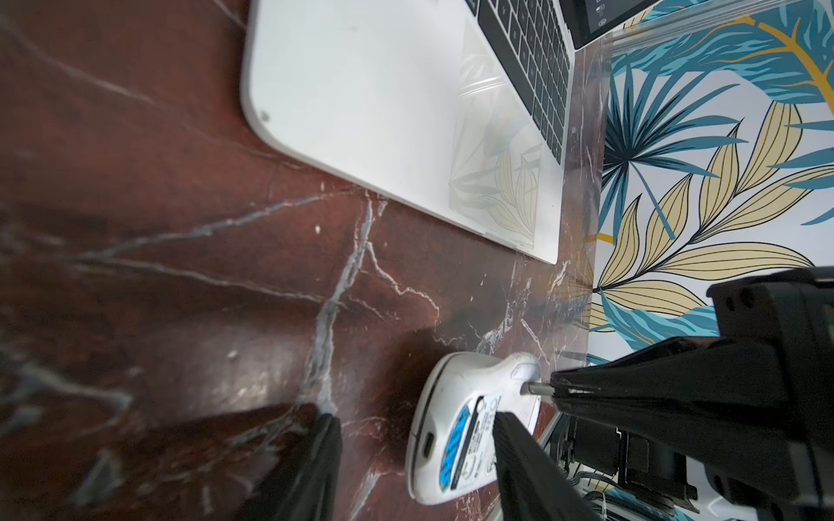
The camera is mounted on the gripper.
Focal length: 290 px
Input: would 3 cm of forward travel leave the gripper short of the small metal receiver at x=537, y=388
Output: Yes.
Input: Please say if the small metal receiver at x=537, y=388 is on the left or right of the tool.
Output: Right.
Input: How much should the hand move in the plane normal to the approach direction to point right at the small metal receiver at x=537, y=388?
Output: Right: 6.4 cm and down: 3.9 cm.
